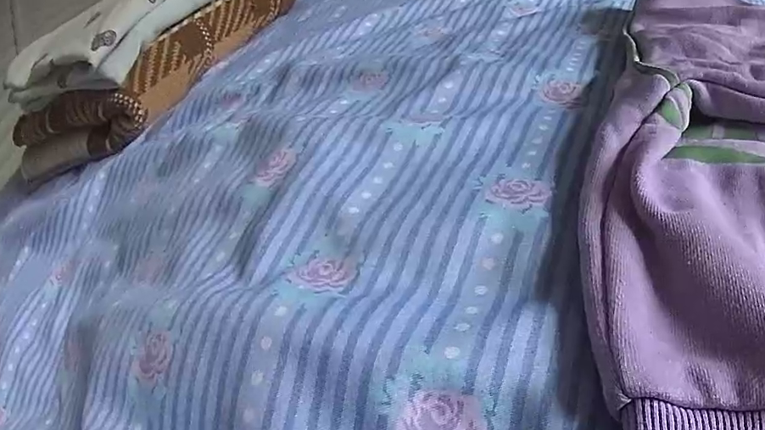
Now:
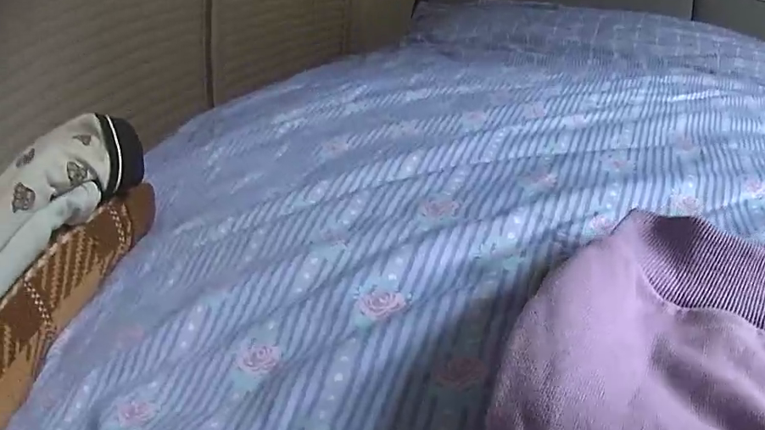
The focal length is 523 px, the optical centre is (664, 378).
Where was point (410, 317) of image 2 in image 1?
[547, 14]
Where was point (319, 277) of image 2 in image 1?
[472, 1]
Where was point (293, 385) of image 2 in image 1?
[464, 35]
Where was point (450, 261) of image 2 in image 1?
out of view
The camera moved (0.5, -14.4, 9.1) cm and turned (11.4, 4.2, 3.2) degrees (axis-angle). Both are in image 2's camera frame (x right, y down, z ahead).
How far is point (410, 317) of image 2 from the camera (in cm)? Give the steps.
Same point in image 1: (547, 14)
Lens distortion: too large to triangulate
Estimated depth ≈ 21.0 cm
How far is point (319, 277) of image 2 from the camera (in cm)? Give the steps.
Same point in image 1: (472, 1)
Lens distortion: too large to triangulate
Estimated depth ≈ 21.5 cm
